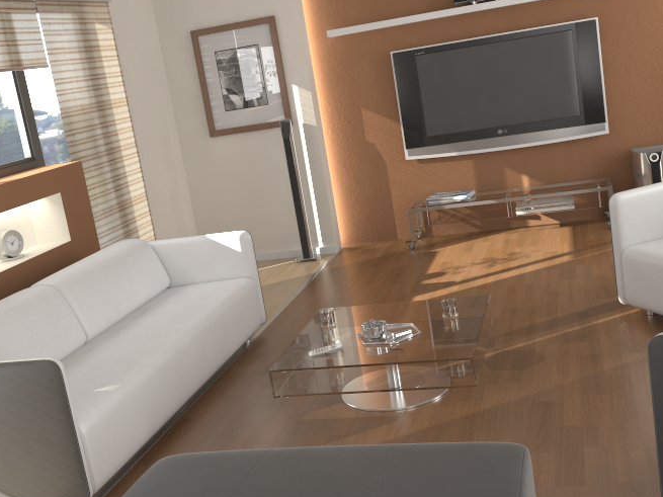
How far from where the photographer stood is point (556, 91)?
6967 mm

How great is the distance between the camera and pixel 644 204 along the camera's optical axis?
4.75 metres

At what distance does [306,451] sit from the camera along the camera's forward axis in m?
2.96

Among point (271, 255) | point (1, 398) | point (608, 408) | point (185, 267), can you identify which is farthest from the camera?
point (271, 255)

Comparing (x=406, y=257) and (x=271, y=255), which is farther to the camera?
(x=271, y=255)

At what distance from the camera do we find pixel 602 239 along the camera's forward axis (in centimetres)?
652

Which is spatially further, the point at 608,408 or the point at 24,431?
the point at 608,408

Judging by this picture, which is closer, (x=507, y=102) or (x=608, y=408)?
(x=608, y=408)

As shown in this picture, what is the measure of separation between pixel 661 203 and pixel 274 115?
3518 mm

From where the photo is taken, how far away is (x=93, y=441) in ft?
11.6

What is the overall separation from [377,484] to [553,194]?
4576 millimetres

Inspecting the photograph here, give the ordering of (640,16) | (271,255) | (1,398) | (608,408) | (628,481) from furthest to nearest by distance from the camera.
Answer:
(271,255) → (640,16) → (608,408) → (1,398) → (628,481)

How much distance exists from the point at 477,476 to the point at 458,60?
16.4 feet

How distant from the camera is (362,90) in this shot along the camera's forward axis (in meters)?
7.42

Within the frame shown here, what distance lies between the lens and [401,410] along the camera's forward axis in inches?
160

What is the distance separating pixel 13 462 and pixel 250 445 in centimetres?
99

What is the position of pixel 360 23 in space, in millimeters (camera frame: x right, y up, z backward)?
(238, 1823, -7292)

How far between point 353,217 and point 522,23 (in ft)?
6.83

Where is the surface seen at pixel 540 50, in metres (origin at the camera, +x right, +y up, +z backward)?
(1.60, 1.52, -6.92)

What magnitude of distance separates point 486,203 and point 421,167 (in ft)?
2.45

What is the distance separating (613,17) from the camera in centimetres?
682

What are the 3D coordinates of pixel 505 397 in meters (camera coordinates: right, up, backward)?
(0.77, -0.66, -4.01)

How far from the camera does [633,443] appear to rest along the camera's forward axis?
3398mm
